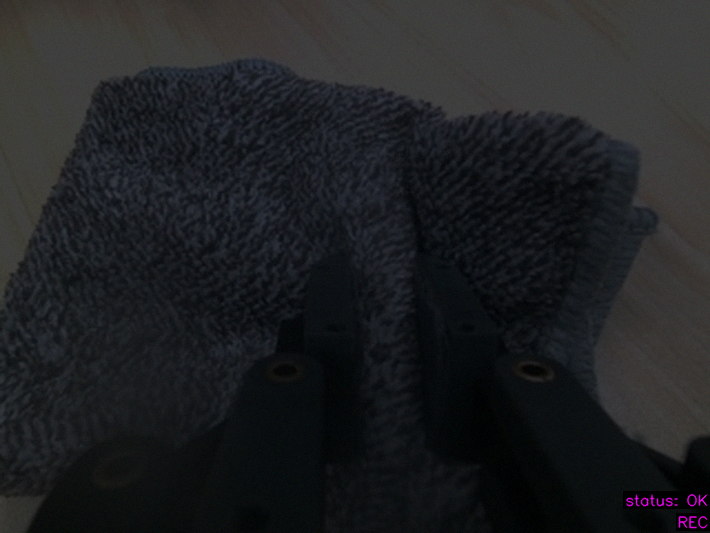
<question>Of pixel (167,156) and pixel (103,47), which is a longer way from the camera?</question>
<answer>pixel (103,47)</answer>
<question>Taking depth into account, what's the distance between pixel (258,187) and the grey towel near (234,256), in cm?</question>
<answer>1.9 cm</answer>
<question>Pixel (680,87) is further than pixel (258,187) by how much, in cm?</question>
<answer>3.7 cm</answer>
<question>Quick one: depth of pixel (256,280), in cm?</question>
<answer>9.6 cm</answer>
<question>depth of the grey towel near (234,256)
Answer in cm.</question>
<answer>9.6 cm</answer>
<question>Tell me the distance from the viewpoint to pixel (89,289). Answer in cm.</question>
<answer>9.4 cm</answer>
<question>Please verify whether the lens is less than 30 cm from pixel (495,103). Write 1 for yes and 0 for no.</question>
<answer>1</answer>
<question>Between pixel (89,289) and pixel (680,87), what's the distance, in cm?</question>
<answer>16.7 cm</answer>
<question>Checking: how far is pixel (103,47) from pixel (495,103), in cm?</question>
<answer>13.3 cm</answer>
